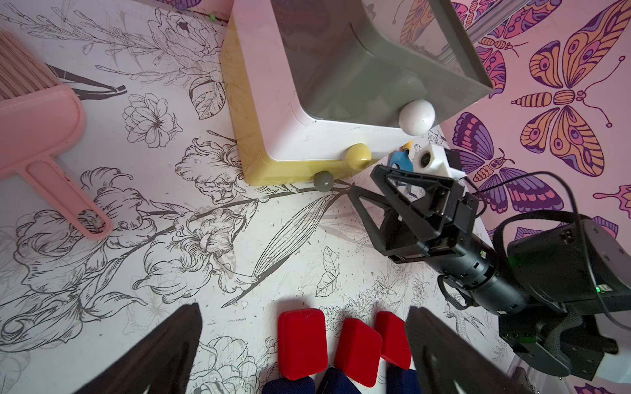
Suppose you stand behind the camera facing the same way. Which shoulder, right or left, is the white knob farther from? Left
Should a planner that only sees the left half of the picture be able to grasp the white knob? No
